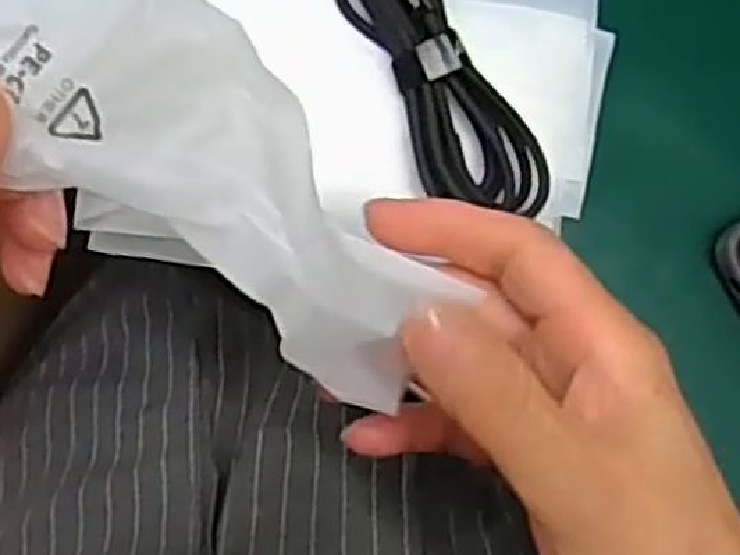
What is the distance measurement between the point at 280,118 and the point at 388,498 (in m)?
0.191

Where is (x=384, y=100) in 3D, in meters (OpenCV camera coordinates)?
(0.005, -0.060, 0.337)

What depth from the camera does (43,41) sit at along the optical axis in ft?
0.611

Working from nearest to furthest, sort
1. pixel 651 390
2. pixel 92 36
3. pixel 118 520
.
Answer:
pixel 92 36
pixel 651 390
pixel 118 520

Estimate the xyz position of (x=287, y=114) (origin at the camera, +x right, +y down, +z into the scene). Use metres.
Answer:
(-0.019, -0.037, 0.224)

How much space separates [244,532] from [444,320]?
0.582ft

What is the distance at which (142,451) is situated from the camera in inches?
15.98

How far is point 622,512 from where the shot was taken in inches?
8.71

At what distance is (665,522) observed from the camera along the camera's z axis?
224mm

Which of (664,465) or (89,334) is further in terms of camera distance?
(89,334)

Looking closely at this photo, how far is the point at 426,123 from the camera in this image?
33.3cm

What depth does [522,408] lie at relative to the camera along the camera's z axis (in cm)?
22.4

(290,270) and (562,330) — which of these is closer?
(290,270)

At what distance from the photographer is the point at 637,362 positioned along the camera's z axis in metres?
0.240

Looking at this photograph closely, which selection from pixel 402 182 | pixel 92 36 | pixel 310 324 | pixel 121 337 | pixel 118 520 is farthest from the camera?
pixel 121 337

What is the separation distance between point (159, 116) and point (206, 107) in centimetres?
1.2

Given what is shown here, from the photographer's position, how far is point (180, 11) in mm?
200

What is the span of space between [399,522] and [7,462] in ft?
0.590

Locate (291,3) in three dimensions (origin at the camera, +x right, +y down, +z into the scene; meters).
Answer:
(-0.027, -0.093, 0.336)

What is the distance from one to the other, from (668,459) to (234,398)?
23.2 centimetres

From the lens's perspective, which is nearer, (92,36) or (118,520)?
(92,36)

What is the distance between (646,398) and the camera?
23.6 cm
